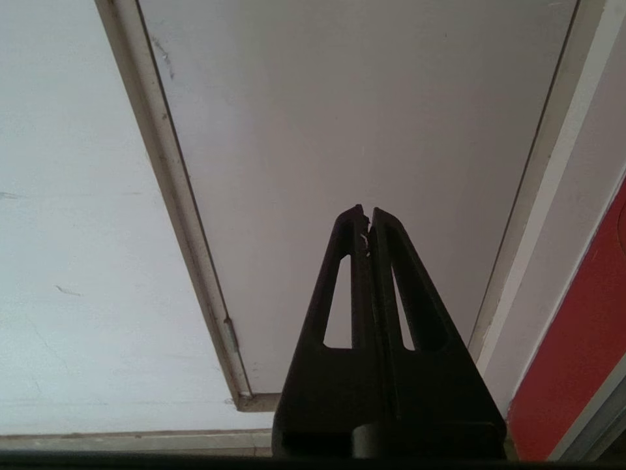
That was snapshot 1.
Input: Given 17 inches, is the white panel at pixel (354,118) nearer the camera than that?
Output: No
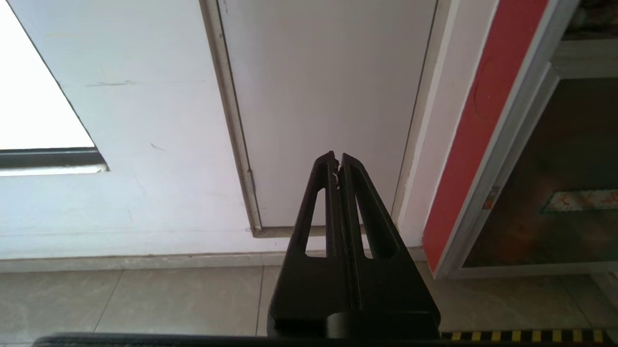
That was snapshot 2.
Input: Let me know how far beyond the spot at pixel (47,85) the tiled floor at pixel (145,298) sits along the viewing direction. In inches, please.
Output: 13.6 inches
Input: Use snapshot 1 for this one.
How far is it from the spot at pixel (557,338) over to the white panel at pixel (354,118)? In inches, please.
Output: 21.4 inches
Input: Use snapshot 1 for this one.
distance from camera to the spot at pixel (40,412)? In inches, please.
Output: 40.7 inches
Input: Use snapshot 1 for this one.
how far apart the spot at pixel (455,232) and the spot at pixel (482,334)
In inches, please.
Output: 11.4 inches
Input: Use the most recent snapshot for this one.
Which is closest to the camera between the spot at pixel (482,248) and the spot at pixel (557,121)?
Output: The spot at pixel (557,121)
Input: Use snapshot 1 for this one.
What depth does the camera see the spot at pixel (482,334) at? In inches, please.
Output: 33.4 inches
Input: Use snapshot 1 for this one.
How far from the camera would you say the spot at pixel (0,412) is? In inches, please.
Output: 40.7 inches
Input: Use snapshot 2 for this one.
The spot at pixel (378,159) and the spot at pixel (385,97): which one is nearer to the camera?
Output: The spot at pixel (385,97)
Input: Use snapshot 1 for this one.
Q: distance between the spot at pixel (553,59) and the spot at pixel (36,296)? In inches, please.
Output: 34.6 inches
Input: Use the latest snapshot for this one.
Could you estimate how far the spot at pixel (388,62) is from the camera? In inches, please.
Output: 31.1 inches
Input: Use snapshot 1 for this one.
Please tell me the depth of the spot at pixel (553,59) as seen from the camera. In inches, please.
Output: 19.9 inches
